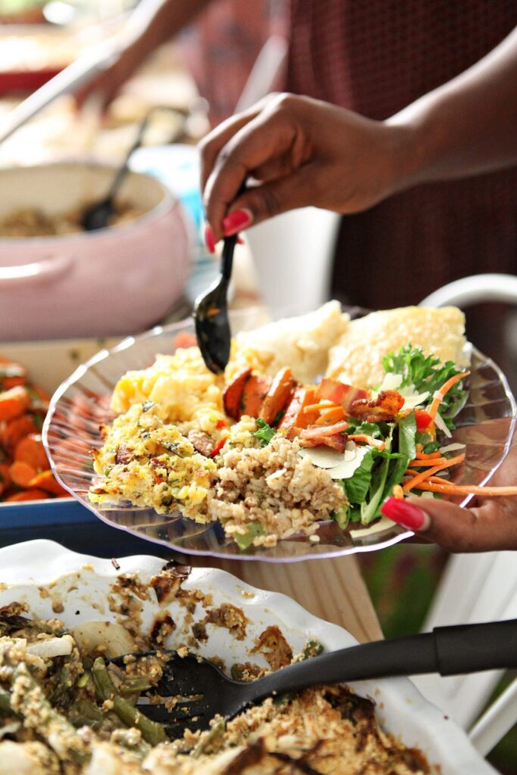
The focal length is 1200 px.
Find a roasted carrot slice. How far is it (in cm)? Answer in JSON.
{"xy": [278, 396], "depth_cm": 73.3}
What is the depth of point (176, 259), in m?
0.959
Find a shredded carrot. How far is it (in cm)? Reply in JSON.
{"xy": [432, 471], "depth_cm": 67.0}
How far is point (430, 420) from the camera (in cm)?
69.2
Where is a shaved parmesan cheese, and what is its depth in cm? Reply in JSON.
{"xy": [337, 459], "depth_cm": 67.1}
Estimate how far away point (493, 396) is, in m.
0.747
